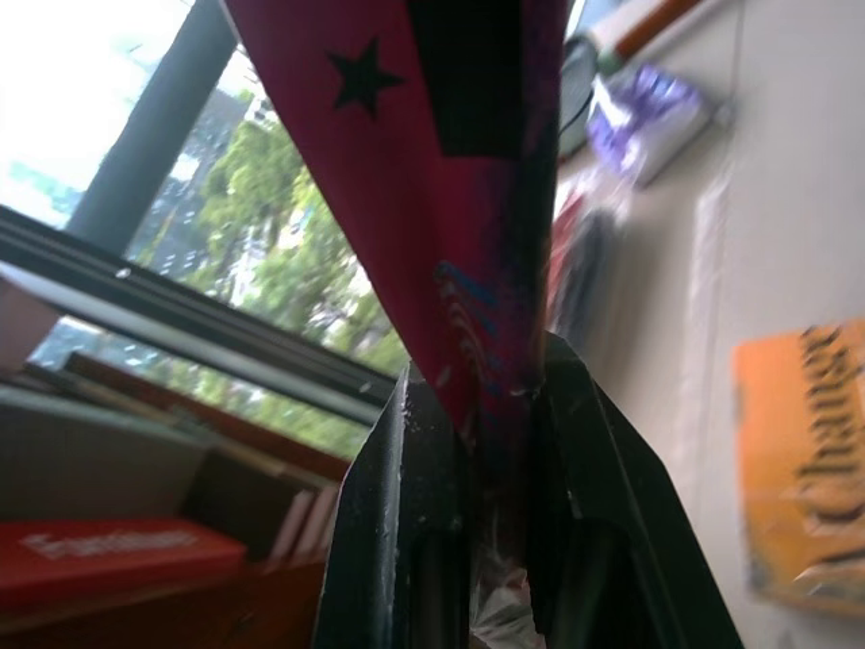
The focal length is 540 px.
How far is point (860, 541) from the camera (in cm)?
24.7
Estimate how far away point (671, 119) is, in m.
0.479
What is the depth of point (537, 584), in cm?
6.9
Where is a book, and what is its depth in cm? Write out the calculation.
Position in the image: (800, 379)
Endpoints: (800, 331), (800, 605)
Size in the image = 605 - 331 = 274 px
Actual size ≈ 15.0 cm
Depth = focal length · actual size / size in the image = 540 · 15.0 / 274 = 29.6 cm
